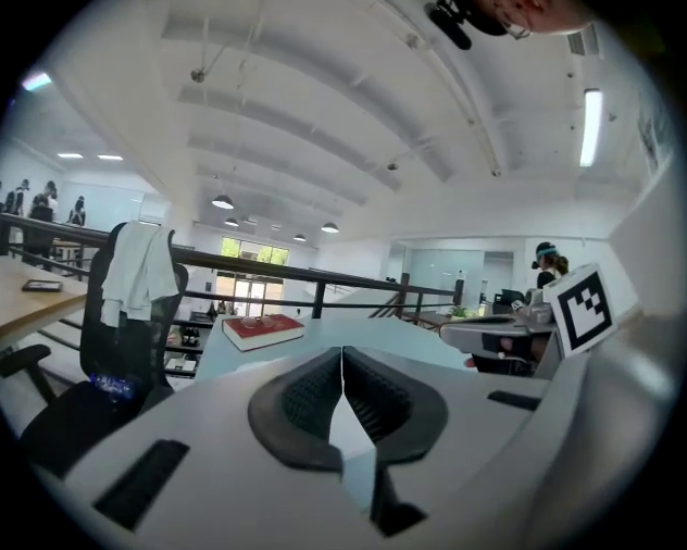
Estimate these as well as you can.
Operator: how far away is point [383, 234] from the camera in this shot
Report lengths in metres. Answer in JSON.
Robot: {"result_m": 4.86}
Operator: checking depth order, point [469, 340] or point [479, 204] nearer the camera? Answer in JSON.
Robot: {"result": "point [469, 340]"}
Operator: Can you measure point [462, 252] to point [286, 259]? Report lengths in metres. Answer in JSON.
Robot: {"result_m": 6.17}
